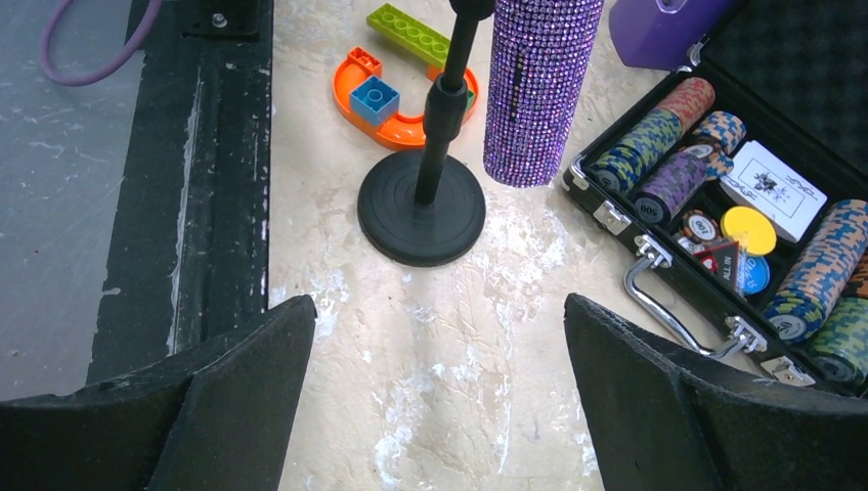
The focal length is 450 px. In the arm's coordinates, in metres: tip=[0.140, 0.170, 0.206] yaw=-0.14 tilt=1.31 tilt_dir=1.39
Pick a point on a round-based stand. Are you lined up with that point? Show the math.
Round-based stand: at (420, 210)
Where the gripper would land if lowered straight down: (401, 414)
Offset right in the image ≈ 0.008 m
Offset up in the image ≈ 0.159 m
Image right, in the arm's axes = (cos(yaw), sin(yaw)) = (cos(-0.14), sin(-0.14)) = (0.990, -0.140)
Image up, in the arm's axes = (-sin(yaw), cos(yaw)) = (0.140, 0.990)
Move = offset right · image right + offset up · image up = 0.008 · (0.990, -0.140) + 0.159 · (0.140, 0.990) = (0.030, 0.156) m
Goal = tip + move = (0.140, 0.170) + (0.030, 0.156) = (0.170, 0.326) m
Distance to move = √(0.030² + 0.156²) = 0.159 m
Lined up (within 0.02 m)? 0.159 ≥ 0.02, so no
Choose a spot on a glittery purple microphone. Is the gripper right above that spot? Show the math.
Glittery purple microphone: at (537, 92)
Where the gripper would land if lowered straight down: (401, 414)
Offset right in the image ≈ 0.036 m
Offset up in the image ≈ 0.087 m
Image right, in the arm's axes = (cos(yaw), sin(yaw)) = (cos(-0.14), sin(-0.14)) = (0.990, -0.140)
Image up, in the arm's axes = (-sin(yaw), cos(yaw)) = (0.140, 0.990)
Move = offset right · image right + offset up · image up = 0.036 · (0.990, -0.140) + 0.087 · (0.140, 0.990) = (0.048, 0.081) m
Goal = tip + move = (0.140, 0.170) + (0.048, 0.081) = (0.188, 0.251) m
Distance to move = √(0.048² + 0.081²) = 0.094 m
Lined up (within 0.02 m)? 0.094 ≥ 0.02, so no
